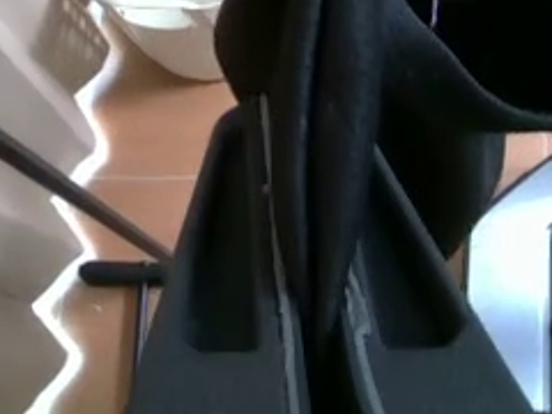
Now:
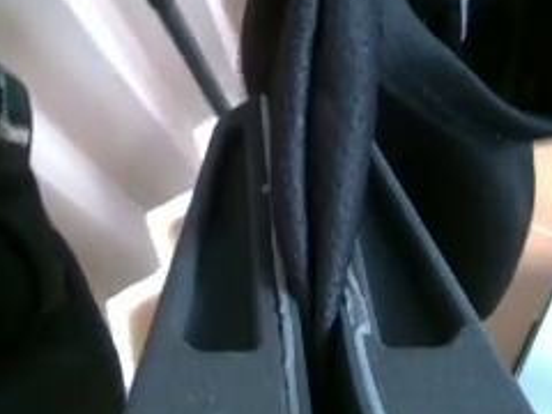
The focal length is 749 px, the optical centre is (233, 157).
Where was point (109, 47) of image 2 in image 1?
out of view
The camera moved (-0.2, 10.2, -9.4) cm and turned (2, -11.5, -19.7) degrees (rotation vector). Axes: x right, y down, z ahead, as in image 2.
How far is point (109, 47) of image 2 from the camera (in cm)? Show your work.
Same point in image 1: out of view, so can't triangulate
Estimated depth: about 102.8 cm
